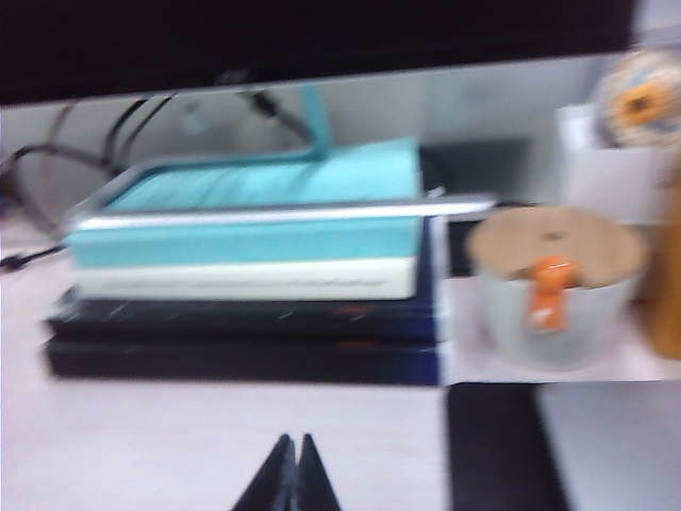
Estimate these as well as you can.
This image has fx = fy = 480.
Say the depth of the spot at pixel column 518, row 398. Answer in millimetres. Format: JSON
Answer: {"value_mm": 302}
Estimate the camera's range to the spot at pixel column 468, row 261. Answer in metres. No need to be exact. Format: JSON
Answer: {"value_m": 0.45}
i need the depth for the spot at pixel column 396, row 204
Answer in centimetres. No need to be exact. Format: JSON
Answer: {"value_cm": 33}
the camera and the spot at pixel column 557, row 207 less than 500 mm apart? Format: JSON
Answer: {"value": true}
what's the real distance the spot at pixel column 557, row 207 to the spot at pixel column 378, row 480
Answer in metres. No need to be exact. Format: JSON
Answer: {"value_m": 0.22}
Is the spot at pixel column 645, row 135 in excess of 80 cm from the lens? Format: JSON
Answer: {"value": false}
